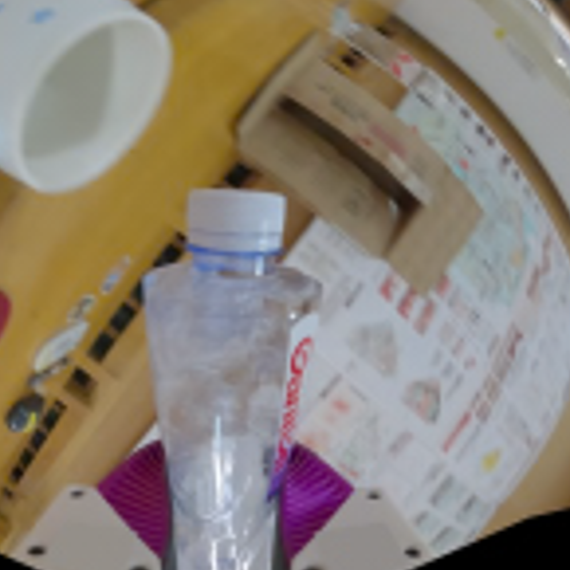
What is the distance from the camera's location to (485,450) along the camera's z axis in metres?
0.807

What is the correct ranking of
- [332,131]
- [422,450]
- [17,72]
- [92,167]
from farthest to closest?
[422,450], [332,131], [92,167], [17,72]

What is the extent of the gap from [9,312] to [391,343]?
0.695 meters

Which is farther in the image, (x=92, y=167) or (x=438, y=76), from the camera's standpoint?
(x=438, y=76)

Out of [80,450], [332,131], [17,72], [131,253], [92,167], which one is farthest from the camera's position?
[80,450]

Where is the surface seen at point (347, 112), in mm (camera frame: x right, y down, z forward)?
(111, -275, 497)

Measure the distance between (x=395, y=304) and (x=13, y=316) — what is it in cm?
68.9

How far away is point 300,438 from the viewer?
0.685 meters

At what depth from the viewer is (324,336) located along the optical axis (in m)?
0.692

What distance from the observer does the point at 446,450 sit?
2.521 ft

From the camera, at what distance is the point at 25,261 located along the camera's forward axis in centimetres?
20.1

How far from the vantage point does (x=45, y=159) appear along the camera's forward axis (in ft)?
0.347

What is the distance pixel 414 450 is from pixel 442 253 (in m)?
0.498

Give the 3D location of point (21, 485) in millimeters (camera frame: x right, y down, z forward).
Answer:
(-622, 494, 541)

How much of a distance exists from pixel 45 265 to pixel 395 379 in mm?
705

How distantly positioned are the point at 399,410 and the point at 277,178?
1.864 ft

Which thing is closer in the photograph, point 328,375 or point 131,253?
point 131,253

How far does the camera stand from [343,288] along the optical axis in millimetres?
701

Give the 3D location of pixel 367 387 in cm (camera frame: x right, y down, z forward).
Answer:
(18.6, 21.7, 71.5)

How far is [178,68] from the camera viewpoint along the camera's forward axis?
0.215m

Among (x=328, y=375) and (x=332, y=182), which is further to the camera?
(x=328, y=375)

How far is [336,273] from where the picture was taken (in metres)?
0.697

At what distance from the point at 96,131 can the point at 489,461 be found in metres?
1.181
